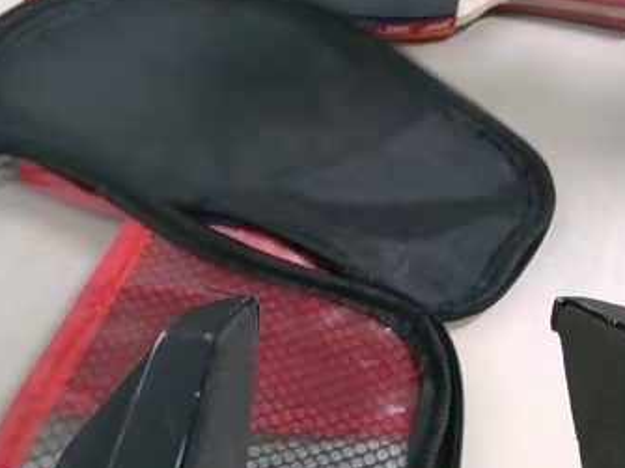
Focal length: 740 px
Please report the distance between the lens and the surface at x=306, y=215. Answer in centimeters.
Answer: roughly 27.9 cm
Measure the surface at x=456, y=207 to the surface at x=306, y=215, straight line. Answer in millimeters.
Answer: roughly 59 mm
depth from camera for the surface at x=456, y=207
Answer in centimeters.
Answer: roughly 28.7 cm
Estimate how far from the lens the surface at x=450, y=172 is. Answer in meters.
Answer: roughly 0.303 m
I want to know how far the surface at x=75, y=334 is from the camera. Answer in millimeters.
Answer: roughly 235 mm
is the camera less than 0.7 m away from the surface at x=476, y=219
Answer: yep
